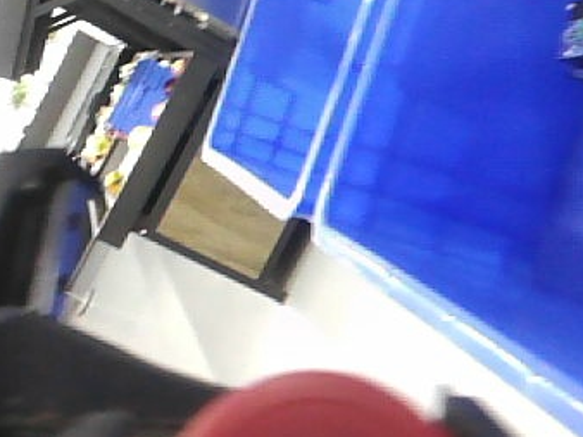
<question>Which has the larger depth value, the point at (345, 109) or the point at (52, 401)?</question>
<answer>point at (345, 109)</answer>
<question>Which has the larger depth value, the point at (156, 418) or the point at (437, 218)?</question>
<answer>point at (437, 218)</answer>
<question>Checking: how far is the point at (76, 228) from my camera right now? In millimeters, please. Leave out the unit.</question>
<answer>176</answer>
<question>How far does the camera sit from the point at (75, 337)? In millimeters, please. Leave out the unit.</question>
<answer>154</answer>
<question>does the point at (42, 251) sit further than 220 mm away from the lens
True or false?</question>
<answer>false</answer>
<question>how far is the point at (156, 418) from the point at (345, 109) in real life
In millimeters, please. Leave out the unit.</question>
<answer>473</answer>
